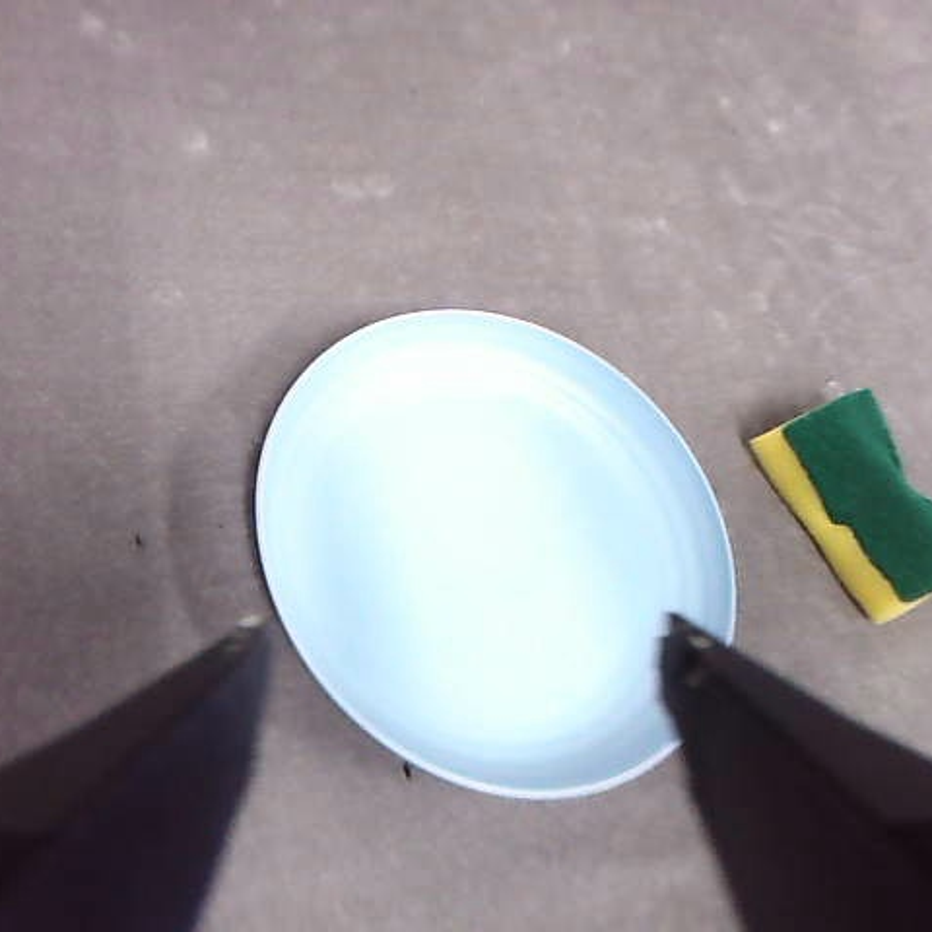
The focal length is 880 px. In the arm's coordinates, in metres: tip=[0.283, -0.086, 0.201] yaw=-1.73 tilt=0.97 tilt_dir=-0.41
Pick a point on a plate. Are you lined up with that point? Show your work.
Plate: pixel (488, 523)
Going straight down, the gripper lands at: (265, 856)
Gap right in the image ≈ 0.075 m
Gap up in the image ≈ 0.130 m
Image right, in the arm's axes = (cos(yaw), sin(yaw)) = (cos(-1.73), sin(-1.73)) = (-0.159, -0.987)
Image up, in the arm's axes = (-sin(yaw), cos(yaw)) = (0.987, -0.159)
Move = gap right · image right + gap up · image up = 0.075 · (-0.159, -0.987) + 0.130 · (0.987, -0.159) = (0.116, -0.095) m
New position = tip + move = (0.283, -0.086) + (0.116, -0.095) = (0.399, -0.181) m
Length of the move = √(0.116² + (-0.095)²) = 0.150 m
Lined up (within 0.02 m)? 0.150 ≥ 0.02, so no
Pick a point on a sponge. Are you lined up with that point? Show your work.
Sponge: pixel (894, 548)
Going straight down, the gripper lands at: (265, 856)
Gap right in the image ≈ 0.271 m
Gap up in the image ≈ 0.141 m
Image right, in the arm's axes = (cos(yaw), sin(yaw)) = (cos(-1.73), sin(-1.73)) = (-0.159, -0.987)
Image up, in the arm's axes = (-sin(yaw), cos(yaw)) = (0.987, -0.159)
Move = gap right · image right + gap up · image up = 0.271 · (-0.159, -0.987) + 0.141 · (0.987, -0.159) = (0.096, -0.290) m
New position = tip + move = (0.283, -0.086) + (0.096, -0.290) = (0.379, -0.376) m
Length of the move = √(0.096² + (-0.290)²) = 0.305 m
Lined up (within 0.02 m)? 0.305 ≥ 0.02, so no
